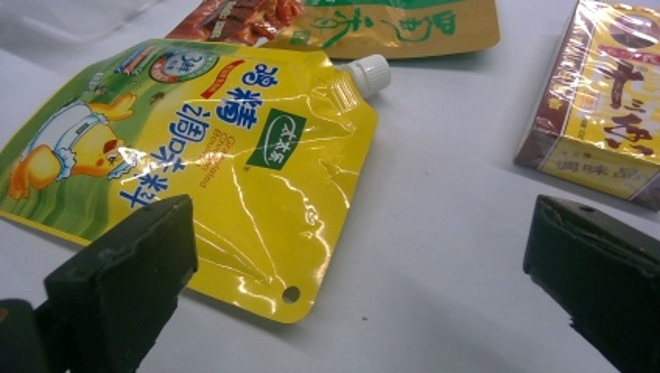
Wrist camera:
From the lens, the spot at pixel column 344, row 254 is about 5.8 inches away.
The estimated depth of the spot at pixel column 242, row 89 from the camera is 7.0 inches.
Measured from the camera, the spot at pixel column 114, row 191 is 6.0 inches away.
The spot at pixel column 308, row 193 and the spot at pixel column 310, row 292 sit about 1.7 inches from each other.
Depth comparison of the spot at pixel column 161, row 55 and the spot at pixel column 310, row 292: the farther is the spot at pixel column 161, row 55.
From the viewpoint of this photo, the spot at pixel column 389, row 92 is 7.9 inches away.
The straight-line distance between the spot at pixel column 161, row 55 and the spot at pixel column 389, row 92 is 5.7 inches.
